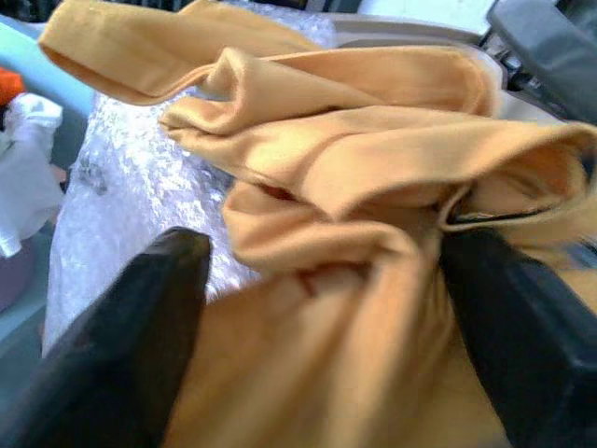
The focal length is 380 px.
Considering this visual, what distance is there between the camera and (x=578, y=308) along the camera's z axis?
0.062 metres

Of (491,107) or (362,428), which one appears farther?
(491,107)

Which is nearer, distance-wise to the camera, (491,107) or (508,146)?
(508,146)

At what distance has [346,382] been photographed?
0.077 meters

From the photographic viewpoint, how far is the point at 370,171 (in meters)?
0.082

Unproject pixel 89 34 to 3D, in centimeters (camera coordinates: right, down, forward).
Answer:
(-6.7, -5.9, 12.1)

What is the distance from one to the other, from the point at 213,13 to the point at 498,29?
36.8 centimetres

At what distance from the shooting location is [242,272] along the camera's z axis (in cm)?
11.9

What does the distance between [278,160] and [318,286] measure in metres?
0.033

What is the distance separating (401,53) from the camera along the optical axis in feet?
0.401

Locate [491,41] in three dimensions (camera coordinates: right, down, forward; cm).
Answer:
(21.4, -19.5, 41.2)

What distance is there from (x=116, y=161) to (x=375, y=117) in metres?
0.143

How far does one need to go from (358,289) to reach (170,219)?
3.72 inches

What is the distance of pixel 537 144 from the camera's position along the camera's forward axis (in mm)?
75

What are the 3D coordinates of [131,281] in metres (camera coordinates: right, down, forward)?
(-0.029, 0.011, 0.067)

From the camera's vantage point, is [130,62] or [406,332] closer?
[406,332]

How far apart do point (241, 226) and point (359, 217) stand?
1.27 inches

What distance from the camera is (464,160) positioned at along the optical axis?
3.15 inches

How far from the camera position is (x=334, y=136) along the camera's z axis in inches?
3.70

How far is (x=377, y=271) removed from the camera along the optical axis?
3.37 inches

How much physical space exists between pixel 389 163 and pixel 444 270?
3.1 centimetres
